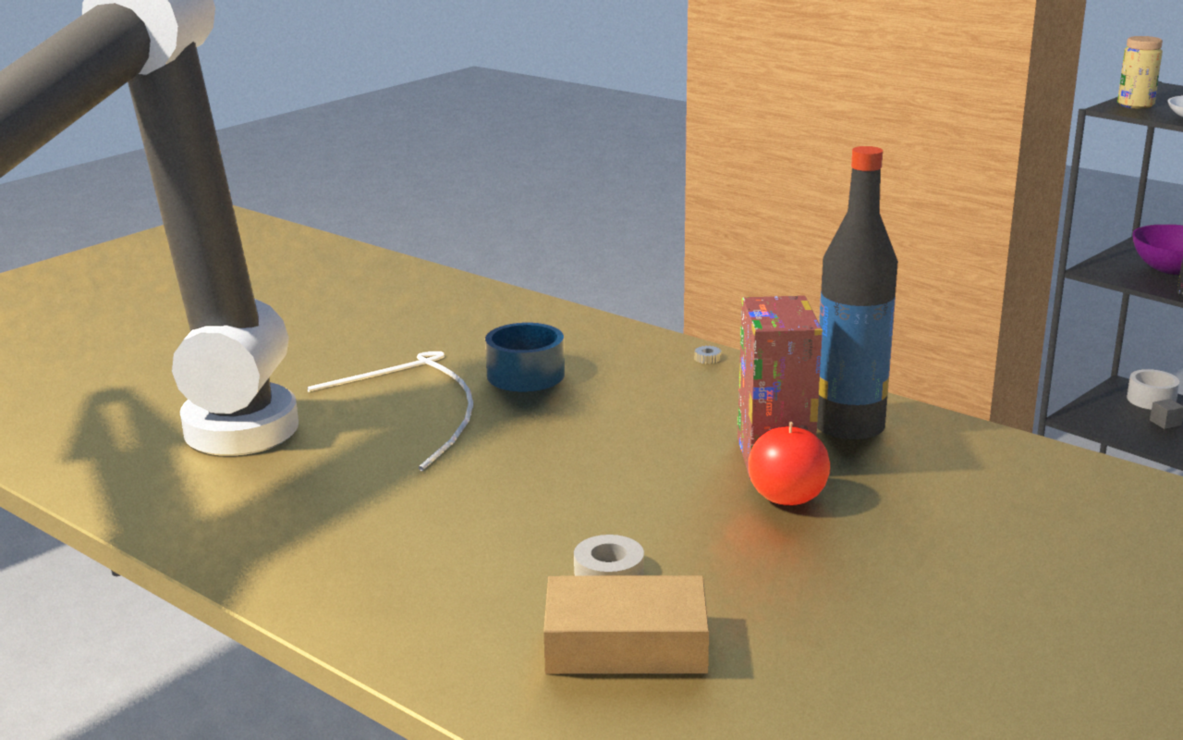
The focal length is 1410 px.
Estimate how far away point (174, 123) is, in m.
1.354
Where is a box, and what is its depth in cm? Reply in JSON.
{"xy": [777, 367], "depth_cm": 136.0}
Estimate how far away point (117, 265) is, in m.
2.020
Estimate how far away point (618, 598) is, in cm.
114.3
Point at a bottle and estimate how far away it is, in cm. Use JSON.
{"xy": [858, 310], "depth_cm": 142.6}
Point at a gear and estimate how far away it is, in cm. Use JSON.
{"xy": [707, 354], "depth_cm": 166.9}
